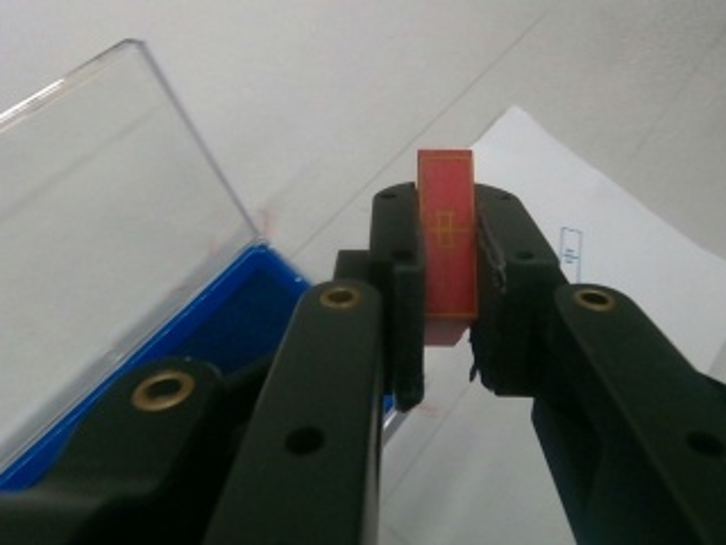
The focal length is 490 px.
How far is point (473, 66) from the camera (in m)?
0.271
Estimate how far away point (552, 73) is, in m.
0.276
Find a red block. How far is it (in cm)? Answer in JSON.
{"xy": [448, 207], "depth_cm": 10.5}
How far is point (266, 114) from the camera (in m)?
0.242
